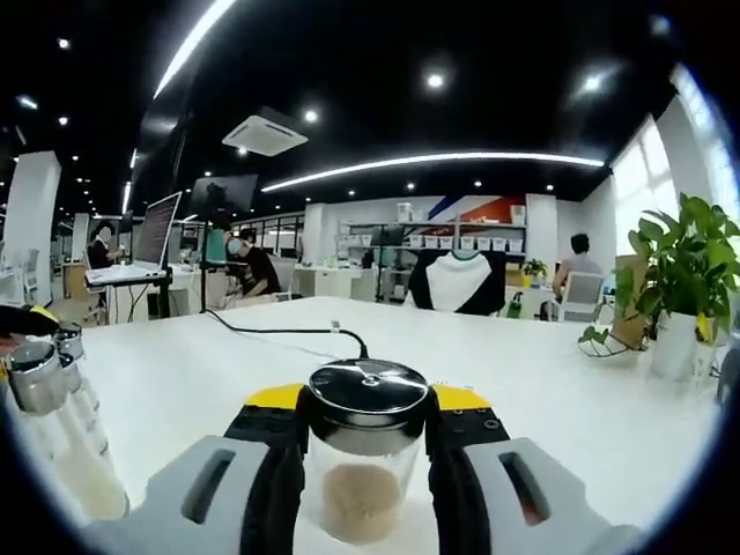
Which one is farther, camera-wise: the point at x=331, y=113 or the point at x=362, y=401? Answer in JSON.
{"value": "point at x=331, y=113"}
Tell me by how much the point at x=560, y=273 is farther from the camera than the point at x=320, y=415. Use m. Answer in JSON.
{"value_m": 1.69}
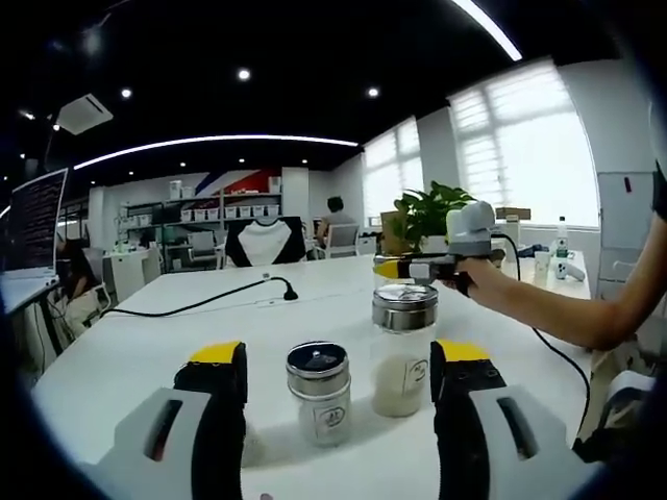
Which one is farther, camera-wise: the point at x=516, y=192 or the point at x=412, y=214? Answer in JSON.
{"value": "point at x=516, y=192"}
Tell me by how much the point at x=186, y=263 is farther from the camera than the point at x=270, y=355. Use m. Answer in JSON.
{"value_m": 3.78}
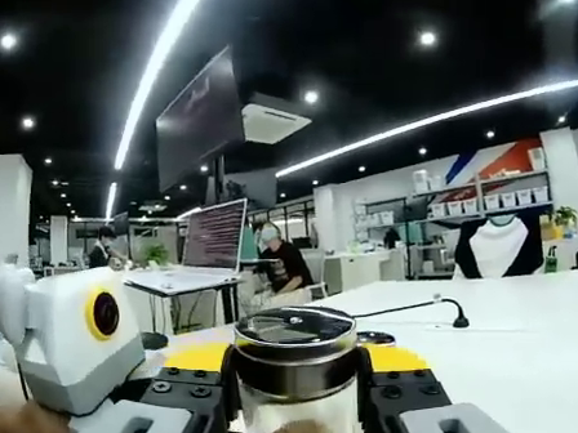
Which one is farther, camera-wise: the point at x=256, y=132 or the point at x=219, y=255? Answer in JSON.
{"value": "point at x=256, y=132"}
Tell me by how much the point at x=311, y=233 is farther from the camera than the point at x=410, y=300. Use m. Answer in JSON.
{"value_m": 5.18}
